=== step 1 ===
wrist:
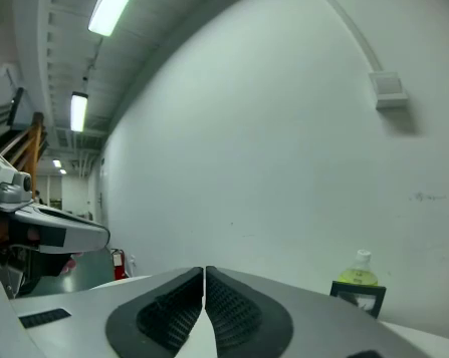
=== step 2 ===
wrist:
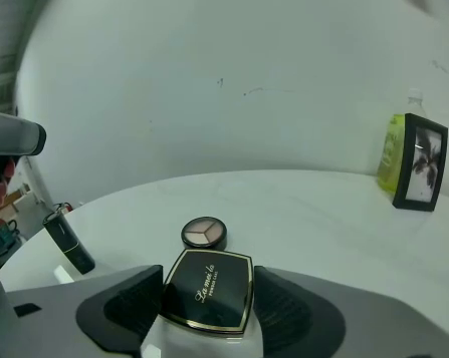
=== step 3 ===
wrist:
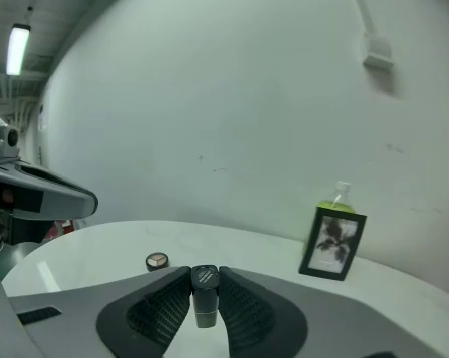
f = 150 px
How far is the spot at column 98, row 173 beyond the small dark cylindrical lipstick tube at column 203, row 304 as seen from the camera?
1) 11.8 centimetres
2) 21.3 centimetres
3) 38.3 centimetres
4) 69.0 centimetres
4
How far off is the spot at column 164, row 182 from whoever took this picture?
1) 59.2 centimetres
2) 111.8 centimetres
1
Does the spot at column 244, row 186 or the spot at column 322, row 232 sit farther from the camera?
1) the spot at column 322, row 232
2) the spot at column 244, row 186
2
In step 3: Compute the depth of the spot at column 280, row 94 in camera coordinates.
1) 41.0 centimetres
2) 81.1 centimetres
1
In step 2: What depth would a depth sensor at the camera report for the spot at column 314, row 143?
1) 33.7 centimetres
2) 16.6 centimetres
1
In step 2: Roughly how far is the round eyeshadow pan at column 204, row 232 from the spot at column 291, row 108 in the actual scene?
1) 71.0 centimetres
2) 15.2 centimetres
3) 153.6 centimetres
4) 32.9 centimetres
4
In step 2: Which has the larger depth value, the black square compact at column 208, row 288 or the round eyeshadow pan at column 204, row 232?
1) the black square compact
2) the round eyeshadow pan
2
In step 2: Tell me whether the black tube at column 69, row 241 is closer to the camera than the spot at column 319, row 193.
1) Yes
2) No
1
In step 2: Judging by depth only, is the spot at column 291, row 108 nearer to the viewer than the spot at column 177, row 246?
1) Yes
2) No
2
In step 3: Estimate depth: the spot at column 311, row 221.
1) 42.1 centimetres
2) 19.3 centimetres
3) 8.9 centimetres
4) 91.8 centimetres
1
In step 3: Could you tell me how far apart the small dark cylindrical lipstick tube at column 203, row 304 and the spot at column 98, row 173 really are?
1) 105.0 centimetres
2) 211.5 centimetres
1
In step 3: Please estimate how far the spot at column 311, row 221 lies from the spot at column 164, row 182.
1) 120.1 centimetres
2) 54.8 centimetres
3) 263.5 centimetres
2
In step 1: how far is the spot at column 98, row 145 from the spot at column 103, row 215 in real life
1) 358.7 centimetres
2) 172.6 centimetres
2
